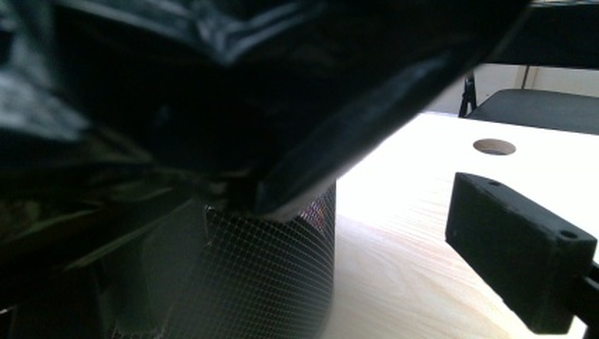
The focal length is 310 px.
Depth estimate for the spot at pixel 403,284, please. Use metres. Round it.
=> 0.25 m
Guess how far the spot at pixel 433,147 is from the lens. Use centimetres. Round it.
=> 44 cm
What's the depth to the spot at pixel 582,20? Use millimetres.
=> 750 mm
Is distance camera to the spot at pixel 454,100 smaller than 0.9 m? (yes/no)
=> No
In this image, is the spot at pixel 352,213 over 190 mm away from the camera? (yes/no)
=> Yes
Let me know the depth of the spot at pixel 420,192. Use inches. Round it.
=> 14 in
